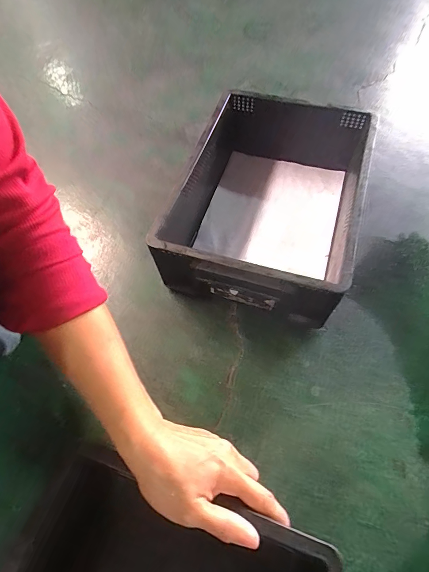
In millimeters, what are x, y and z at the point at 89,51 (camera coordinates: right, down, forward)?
(-362, -680, 1010)

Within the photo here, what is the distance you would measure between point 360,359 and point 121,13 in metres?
1.202

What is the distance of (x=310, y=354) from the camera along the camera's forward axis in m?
0.467

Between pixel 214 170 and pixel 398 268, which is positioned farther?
pixel 214 170

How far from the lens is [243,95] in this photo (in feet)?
1.875

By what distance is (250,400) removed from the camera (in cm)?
43.9

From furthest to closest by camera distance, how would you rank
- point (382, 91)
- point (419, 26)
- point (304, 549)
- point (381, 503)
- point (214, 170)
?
point (419, 26) → point (382, 91) → point (214, 170) → point (381, 503) → point (304, 549)

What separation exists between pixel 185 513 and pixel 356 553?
8.69 inches

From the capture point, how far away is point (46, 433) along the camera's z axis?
17.01 inches

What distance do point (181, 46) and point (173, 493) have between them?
0.994m

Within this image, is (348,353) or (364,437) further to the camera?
(348,353)

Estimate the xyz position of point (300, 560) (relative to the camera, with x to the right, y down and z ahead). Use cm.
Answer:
(8.2, 26.1, 33.1)

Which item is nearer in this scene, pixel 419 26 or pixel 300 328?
pixel 300 328

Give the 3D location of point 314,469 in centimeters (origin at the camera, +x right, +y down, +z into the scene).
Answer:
(11.5, 21.0, 40.0)

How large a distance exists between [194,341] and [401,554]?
321mm

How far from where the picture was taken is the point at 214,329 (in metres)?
0.491

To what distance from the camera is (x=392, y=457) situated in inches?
15.95

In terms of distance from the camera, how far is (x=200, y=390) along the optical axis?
0.448 metres

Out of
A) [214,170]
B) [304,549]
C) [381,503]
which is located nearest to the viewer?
[304,549]

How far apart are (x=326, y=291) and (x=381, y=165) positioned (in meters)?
0.431

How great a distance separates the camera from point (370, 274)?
0.537 m

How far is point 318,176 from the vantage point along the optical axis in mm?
655

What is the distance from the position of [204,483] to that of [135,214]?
0.458m
